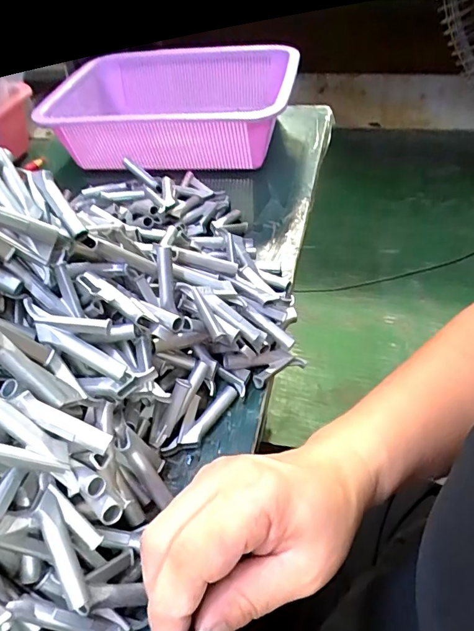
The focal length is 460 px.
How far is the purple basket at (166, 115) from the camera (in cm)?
59.1
